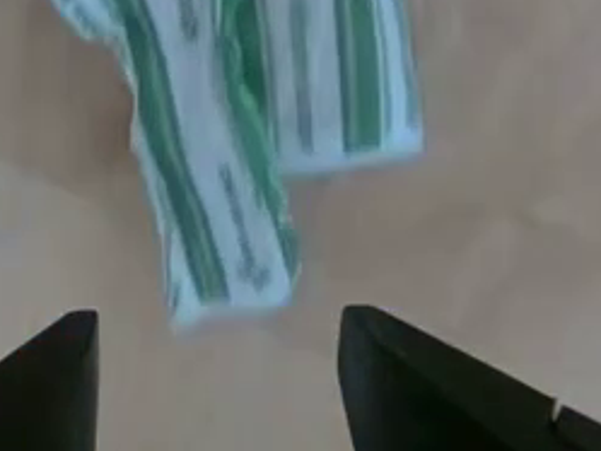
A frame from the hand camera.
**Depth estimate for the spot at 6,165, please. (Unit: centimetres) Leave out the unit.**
14.0

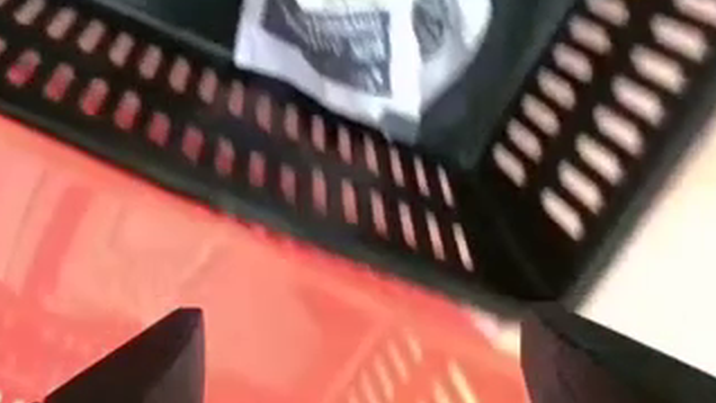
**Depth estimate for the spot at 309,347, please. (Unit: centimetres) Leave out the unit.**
21.3

